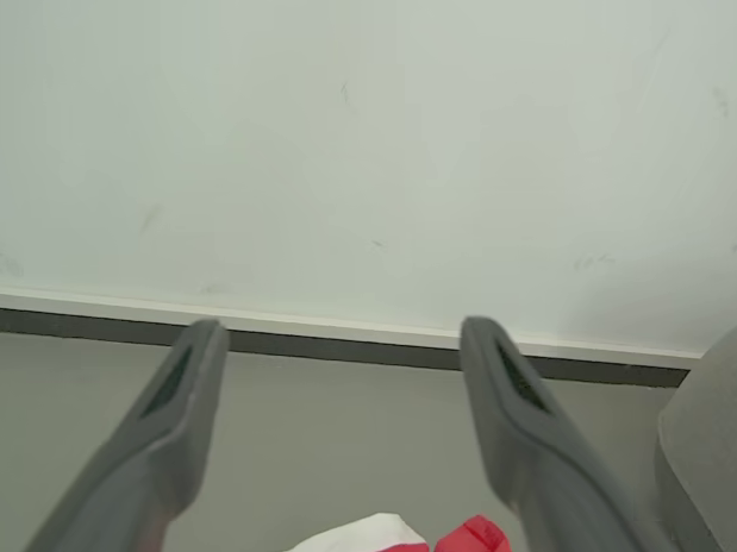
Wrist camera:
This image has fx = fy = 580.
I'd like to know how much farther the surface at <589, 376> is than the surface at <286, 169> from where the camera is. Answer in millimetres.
~238 mm.

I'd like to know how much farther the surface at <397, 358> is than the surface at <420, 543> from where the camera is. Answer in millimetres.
~410 mm.

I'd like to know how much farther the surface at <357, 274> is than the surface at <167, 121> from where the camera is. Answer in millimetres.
~144 mm.

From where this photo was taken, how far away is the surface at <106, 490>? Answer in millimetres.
~69 mm.

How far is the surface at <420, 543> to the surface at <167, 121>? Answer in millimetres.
~498 mm.

